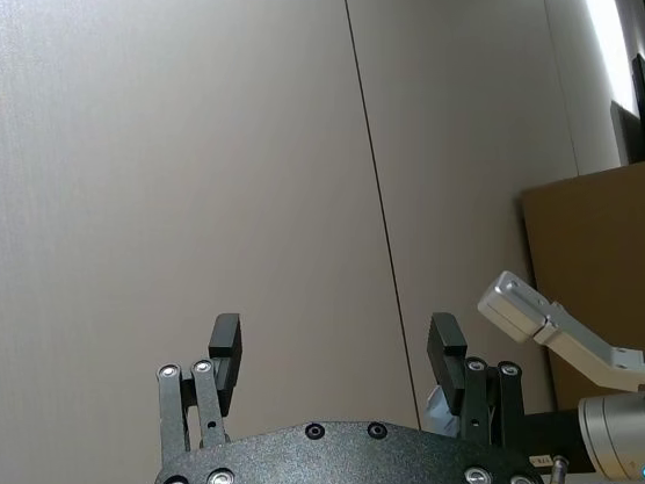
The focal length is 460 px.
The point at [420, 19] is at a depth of 72.4 cm.
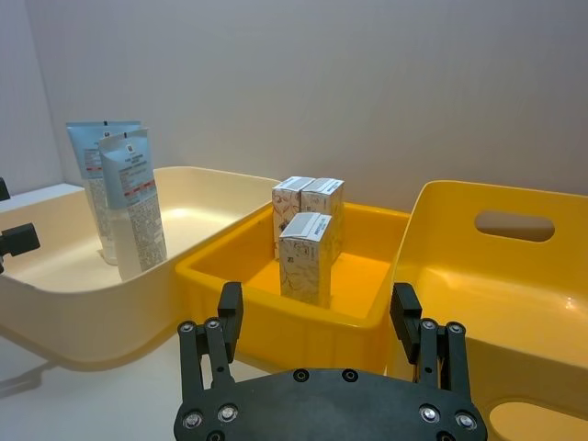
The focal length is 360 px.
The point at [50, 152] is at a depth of 76.8 cm.
